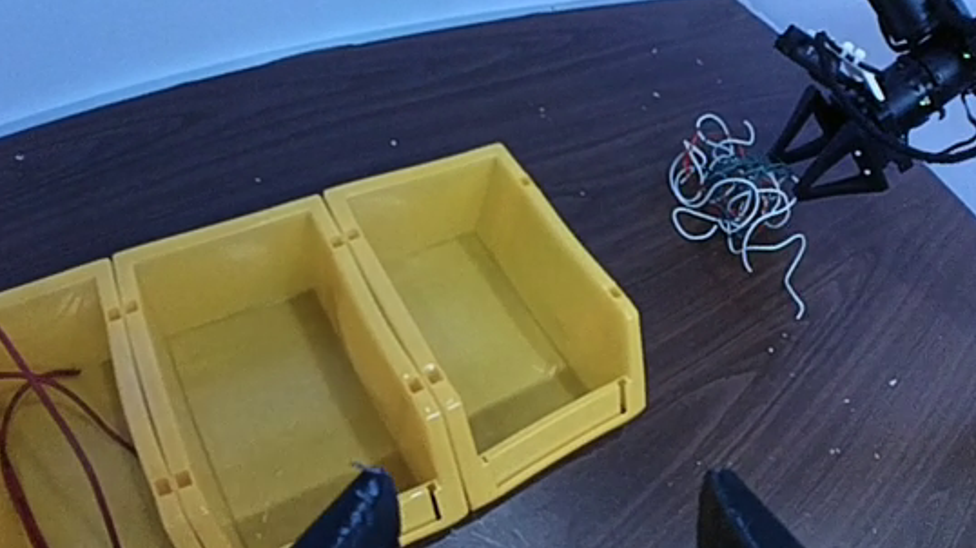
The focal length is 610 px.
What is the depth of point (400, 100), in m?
0.508
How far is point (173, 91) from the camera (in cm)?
44.5
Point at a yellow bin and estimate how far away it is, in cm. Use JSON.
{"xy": [519, 334], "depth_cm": 38.0}
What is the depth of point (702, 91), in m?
0.648
